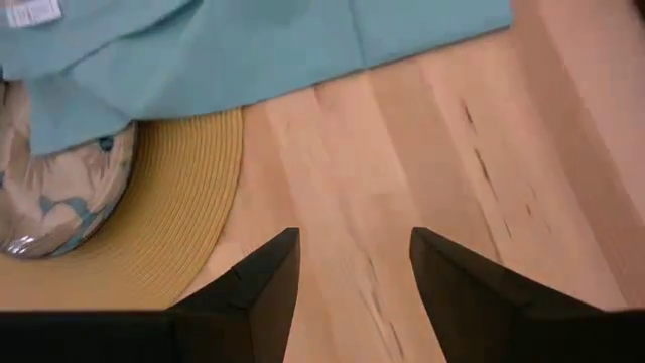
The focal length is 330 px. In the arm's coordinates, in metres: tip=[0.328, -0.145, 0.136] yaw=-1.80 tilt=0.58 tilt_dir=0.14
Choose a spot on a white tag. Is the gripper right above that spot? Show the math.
White tag: at (30, 16)
Going straight down, the gripper lands at: (383, 241)
Offset right in the picture ≈ -0.309 m
Offset up in the picture ≈ 0.201 m
Picture right, in the arm's axes = (cos(yaw), sin(yaw)) = (cos(-1.80), sin(-1.80)) = (-0.227, -0.974)
Picture up, in the arm's axes = (-sin(yaw), cos(yaw)) = (0.974, -0.227)
Move = offset right * picture right + offset up * picture up = -0.309 * (-0.227, -0.974) + 0.201 * (0.974, -0.227) = (0.266, 0.255) m
New position = tip + move = (0.328, -0.145) + (0.266, 0.255) = (0.594, 0.110) m
Distance to move = sqrt(0.266^2 + 0.255^2) = 0.368 m
Lined up (within 0.02 m)? 0.368 >= 0.02, so no
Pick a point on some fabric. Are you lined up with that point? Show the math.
Fabric: at (229, 53)
Going straight down, the gripper lands at: (383, 241)
Offset right in the picture ≈ -0.127 m
Offset up in the picture ≈ 0.161 m
Picture right, in the arm's axes = (cos(yaw), sin(yaw)) = (cos(-1.80), sin(-1.80)) = (-0.227, -0.974)
Picture up, in the arm's axes = (-sin(yaw), cos(yaw)) = (0.974, -0.227)
Move = offset right * picture right + offset up * picture up = -0.127 * (-0.227, -0.974) + 0.161 * (0.974, -0.227) = (0.186, 0.087) m
New position = tip + move = (0.328, -0.145) + (0.186, 0.087) = (0.514, -0.058) m
Distance to move = sqrt(0.186^2 + 0.087^2) = 0.205 m
Lined up (within 0.02 m)? 0.205 >= 0.02, so no
